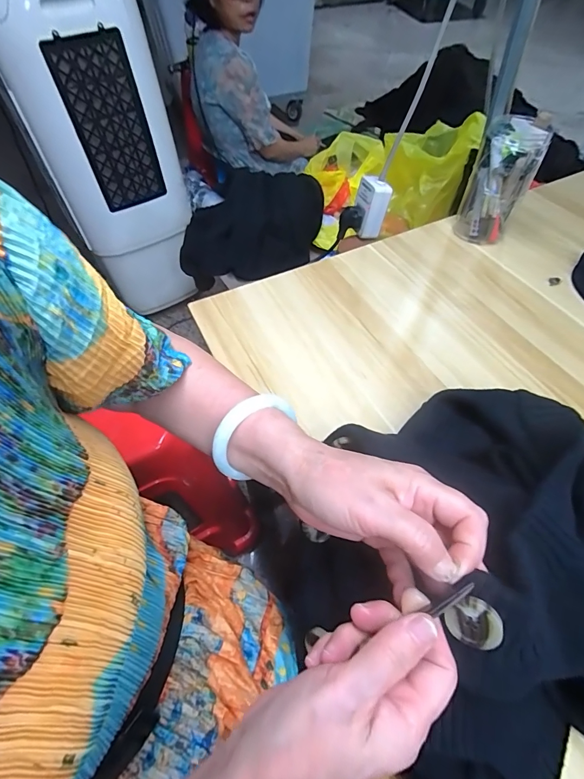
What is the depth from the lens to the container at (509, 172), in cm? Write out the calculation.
Edge pixels: (526, 117), (479, 245)
Actual size across the line of sight ≈ 20.6 cm
Size in the image = √((526 - 479)² + (245 - 117)²) = 136 px
Focal length ≈ 380 px
Distance = focal length · actual size / size in the image = 380 · 20.6 / 136 = 57.6 cm
